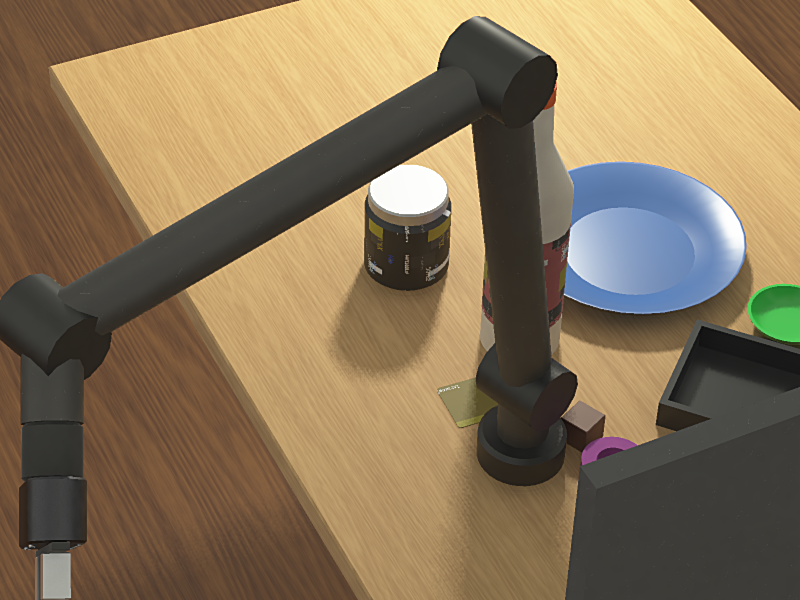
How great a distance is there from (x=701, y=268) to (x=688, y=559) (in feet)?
2.532

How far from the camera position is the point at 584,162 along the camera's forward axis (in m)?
2.224

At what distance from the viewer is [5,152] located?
3471 millimetres

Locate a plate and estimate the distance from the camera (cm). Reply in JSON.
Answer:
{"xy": [649, 239], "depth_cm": 213.1}

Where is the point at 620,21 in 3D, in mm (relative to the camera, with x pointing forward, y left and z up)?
(2408, -249, 314)

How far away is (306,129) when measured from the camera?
7.400ft

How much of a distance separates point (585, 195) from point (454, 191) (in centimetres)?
13.4

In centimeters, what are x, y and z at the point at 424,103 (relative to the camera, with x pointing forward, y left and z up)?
(155.1, -1.8, 14.3)

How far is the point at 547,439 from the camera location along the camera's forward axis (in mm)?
1886

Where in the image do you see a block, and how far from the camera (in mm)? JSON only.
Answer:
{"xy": [583, 425], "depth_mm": 1908}

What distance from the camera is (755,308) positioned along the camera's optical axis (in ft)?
6.725

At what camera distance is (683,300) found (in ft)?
6.711

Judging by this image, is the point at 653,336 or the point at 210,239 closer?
the point at 210,239

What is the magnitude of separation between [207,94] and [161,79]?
2.26 inches

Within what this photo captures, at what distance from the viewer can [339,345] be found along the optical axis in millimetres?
2018

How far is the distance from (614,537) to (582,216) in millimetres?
883

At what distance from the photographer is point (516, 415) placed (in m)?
1.838

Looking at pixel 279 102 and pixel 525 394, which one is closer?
pixel 525 394

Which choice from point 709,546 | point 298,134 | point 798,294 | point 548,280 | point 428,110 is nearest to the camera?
point 709,546
